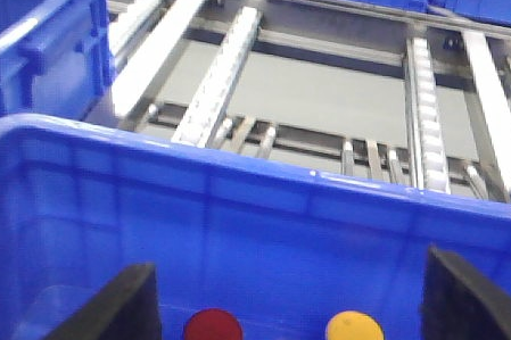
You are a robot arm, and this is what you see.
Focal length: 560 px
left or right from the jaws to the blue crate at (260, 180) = left
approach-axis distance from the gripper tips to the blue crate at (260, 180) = 23.9 cm
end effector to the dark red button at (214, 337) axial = 19.8 cm
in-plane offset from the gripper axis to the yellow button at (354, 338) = right 4.6 cm and down 18.0 cm
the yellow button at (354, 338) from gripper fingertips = 27.8 cm
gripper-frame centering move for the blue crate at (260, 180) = left 1.7 cm and down 8.0 cm
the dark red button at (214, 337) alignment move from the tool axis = left 4.6 cm and down 17.3 cm
